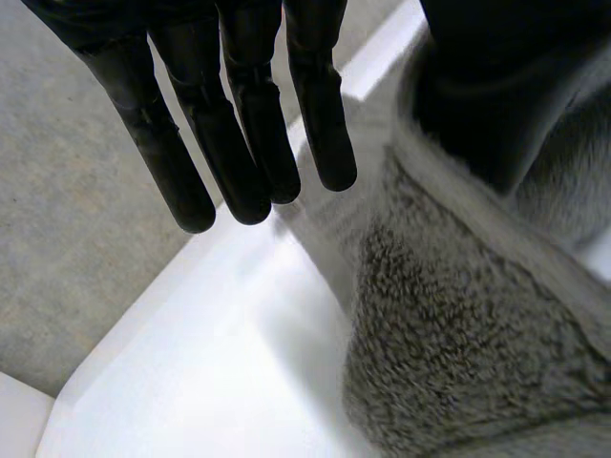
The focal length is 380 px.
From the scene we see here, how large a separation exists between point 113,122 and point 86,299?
0.894 feet

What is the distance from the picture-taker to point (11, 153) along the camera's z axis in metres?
0.51

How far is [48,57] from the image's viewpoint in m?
0.52

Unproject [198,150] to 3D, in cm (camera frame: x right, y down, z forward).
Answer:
(-17.7, -13.4, 61.0)

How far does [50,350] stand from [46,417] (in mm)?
98

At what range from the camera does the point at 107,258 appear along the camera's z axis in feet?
1.90

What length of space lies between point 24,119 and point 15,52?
0.288 ft

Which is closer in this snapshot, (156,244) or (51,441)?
(51,441)

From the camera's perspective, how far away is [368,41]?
71.6 centimetres

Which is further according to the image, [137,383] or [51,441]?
[51,441]

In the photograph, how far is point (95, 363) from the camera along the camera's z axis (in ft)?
1.67

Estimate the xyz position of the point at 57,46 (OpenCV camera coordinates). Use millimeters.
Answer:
(-347, -260, 519)

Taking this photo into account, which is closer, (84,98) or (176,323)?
(176,323)

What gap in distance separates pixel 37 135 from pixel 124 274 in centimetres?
23.3

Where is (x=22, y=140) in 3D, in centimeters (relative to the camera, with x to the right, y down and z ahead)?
(-39.4, -12.7, 51.5)

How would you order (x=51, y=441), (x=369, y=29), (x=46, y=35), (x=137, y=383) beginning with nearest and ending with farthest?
(x=137, y=383), (x=51, y=441), (x=46, y=35), (x=369, y=29)

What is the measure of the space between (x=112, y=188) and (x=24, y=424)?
33.1cm

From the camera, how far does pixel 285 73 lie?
0.66 metres

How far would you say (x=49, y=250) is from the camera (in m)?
0.54

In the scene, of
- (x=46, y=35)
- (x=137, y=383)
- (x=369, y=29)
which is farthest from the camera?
(x=369, y=29)

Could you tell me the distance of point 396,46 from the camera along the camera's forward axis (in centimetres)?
59.2

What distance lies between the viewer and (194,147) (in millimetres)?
609

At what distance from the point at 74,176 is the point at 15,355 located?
0.28 metres
